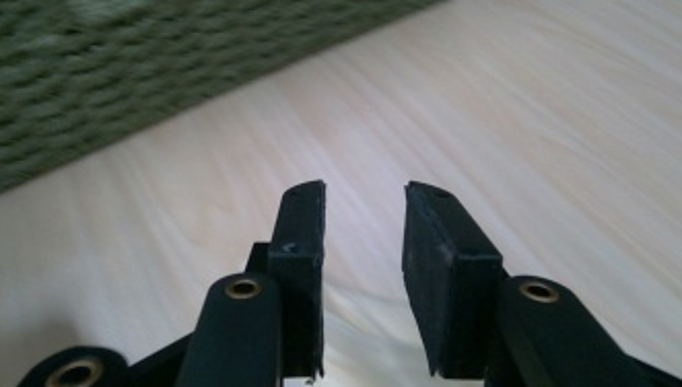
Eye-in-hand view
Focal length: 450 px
nearer the camera, pixel (598, 280) or pixel (631, 141): pixel (598, 280)
pixel (301, 295) z distance from camera (inches): 3.0
straight-line distance pixel (598, 280) to pixel (87, 336) (inches): 9.0
viewer distance to pixel (289, 171) (inches): 9.5
lens-to-pixel (87, 336) distance (inches): 7.7
